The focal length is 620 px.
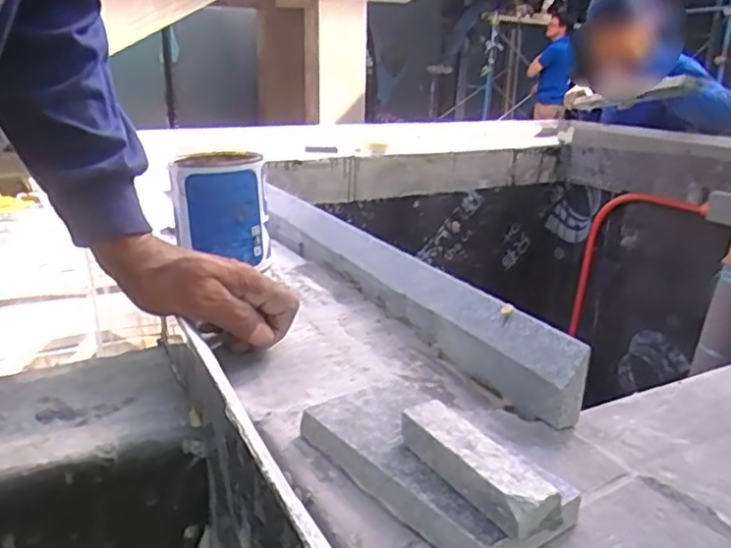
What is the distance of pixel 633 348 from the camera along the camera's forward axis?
188.9 centimetres

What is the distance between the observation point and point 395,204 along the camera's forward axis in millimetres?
1794

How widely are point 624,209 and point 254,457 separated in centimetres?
166.6

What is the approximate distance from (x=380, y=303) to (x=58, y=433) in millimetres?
299

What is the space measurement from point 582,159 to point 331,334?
149.5cm

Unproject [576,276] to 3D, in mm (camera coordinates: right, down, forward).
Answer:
(641, 7, 1899)

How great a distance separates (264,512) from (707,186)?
61.47 inches

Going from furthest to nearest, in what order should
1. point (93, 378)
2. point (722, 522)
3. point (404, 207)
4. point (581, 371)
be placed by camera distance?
1. point (404, 207)
2. point (93, 378)
3. point (581, 371)
4. point (722, 522)

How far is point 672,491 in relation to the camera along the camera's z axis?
0.341 m

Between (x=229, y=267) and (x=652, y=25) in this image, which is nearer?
(x=229, y=267)

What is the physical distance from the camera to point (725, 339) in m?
1.362

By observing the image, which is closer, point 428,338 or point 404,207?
point 428,338

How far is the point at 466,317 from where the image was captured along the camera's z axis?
47.8cm

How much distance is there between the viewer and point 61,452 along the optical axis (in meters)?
0.371

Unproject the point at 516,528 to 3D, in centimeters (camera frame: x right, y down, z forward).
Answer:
(6.7, 11.3, 27.6)

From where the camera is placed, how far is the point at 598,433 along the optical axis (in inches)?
15.63

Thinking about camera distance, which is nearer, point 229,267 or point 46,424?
point 46,424

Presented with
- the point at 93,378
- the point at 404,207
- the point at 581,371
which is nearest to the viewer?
the point at 581,371

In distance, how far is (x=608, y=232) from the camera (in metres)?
1.822

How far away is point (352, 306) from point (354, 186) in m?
1.066

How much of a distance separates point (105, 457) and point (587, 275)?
5.623 feet

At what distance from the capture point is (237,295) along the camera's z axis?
459 millimetres

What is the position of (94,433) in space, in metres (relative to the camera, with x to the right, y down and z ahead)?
(-0.168, 0.099, 0.387)
